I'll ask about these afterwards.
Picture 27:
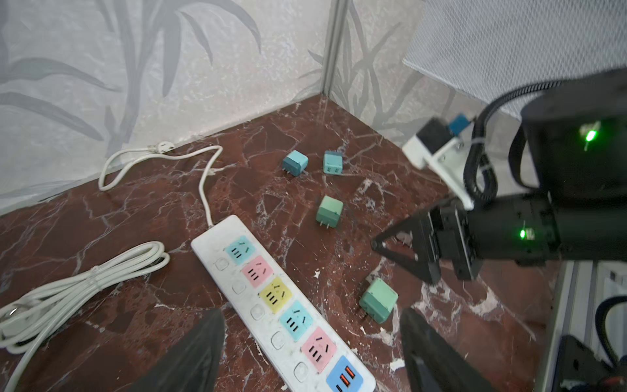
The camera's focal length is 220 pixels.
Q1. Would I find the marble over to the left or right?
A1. Right

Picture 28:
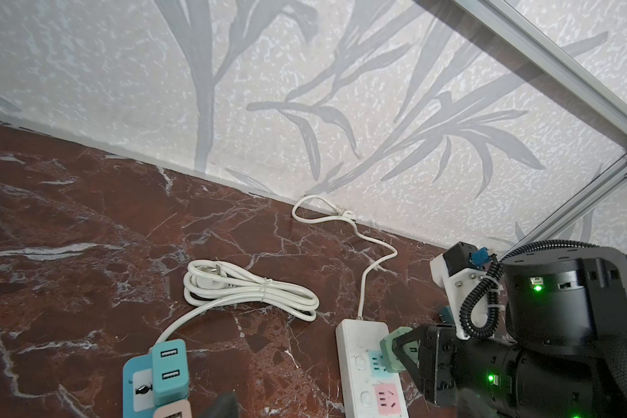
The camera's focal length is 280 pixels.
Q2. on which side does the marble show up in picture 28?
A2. Left

